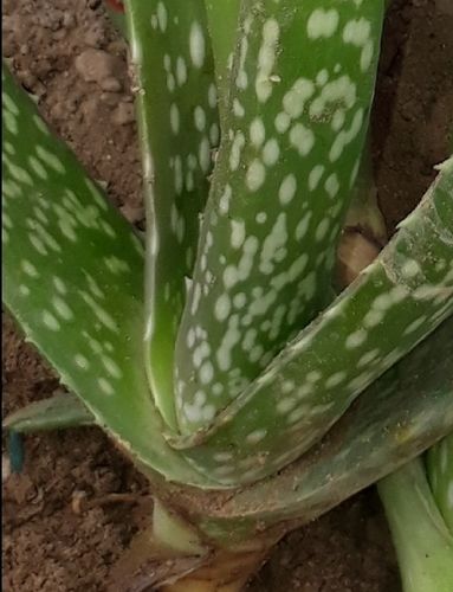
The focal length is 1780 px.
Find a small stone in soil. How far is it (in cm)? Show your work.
Pixel: (97, 65)
Edges: (75, 63), (120, 68)
Size in the image = √((120 - 75)² + (68 - 63)²) = 45 px
Actual size ≈ 1.7 cm
Depth = focal length × actual size / size in the image = 1780 × 1.7 / 45 = 67.2 cm
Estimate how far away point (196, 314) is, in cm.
49.1
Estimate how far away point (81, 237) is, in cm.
50.0
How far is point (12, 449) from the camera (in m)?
0.63
